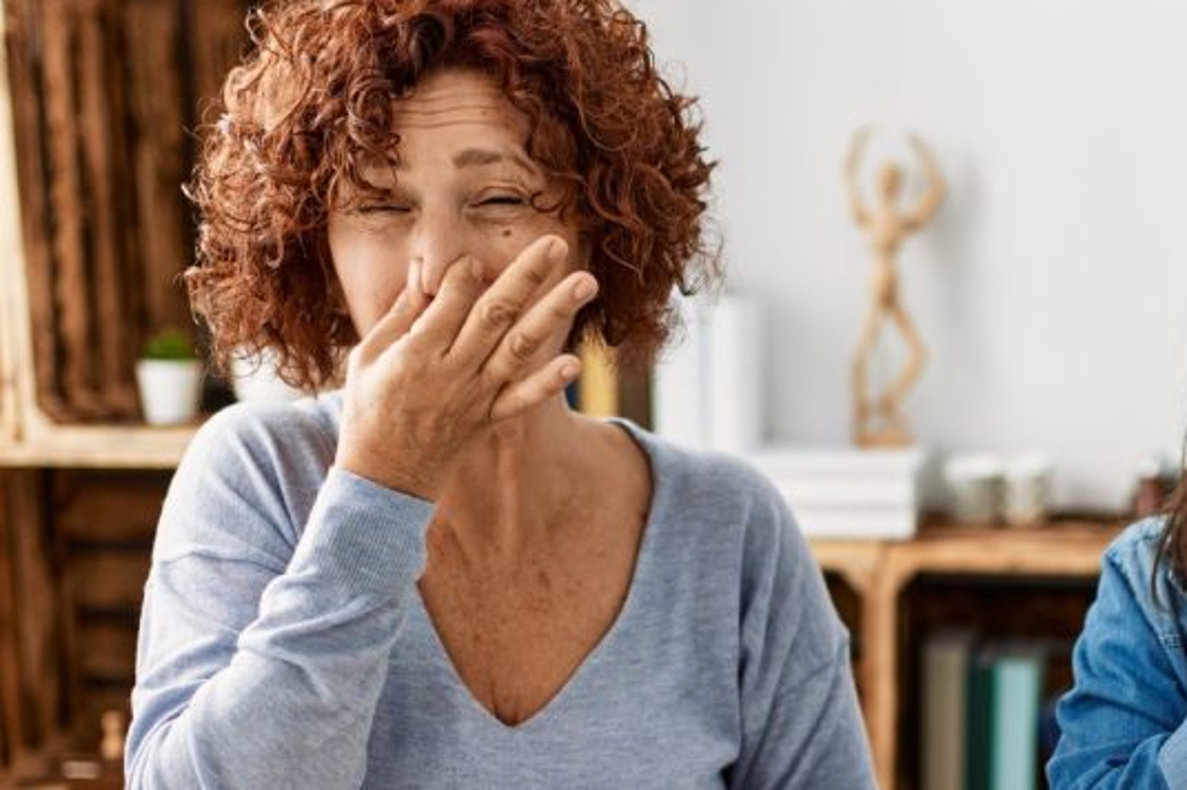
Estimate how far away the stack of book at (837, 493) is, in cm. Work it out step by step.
Edge pixels: (747, 461), (929, 464)
Real span ≈ 22.1 cm
Span in pixels = √((929 − 747)² + (464 − 461)²) = 182 px
Focal length ≈ 2240 px
Distance = focal length × real span / span in pixels = 2240 × 22.1 / 182 = 272.0 cm
